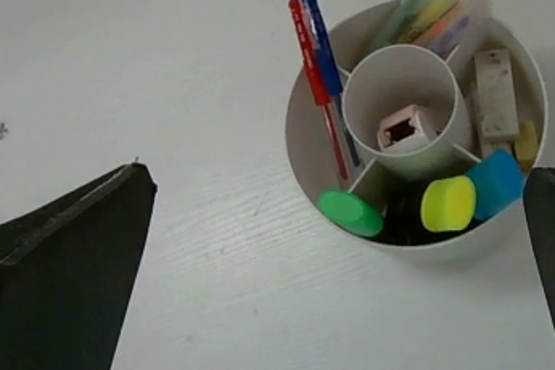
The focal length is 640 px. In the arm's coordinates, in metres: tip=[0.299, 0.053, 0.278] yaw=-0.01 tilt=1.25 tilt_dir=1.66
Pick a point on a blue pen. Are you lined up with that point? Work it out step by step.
Blue pen: pixel (327, 63)
Going straight down, the gripper lands at: (471, 283)
Gap right in the image ≈ -0.063 m
Gap up in the image ≈ 0.117 m
Image right, in the arm's axes = (cos(yaw), sin(yaw)) = (cos(-0.01), sin(-0.01)) = (1.000, -0.010)
Image up, in the arm's axes = (-sin(yaw), cos(yaw)) = (0.010, 1.000)
Move = gap right × image right + gap up × image up = -0.063 × (1.000, -0.010) + 0.117 × (0.010, 1.000) = (-0.062, 0.118) m
Target = tip + move = (0.299, 0.053) + (-0.062, 0.118) = (0.237, 0.171) m
Distance to move = √((-0.062)² + 0.118²) = 0.133 m
Lined up (within 0.02 m)? 0.133 ≥ 0.02, so no
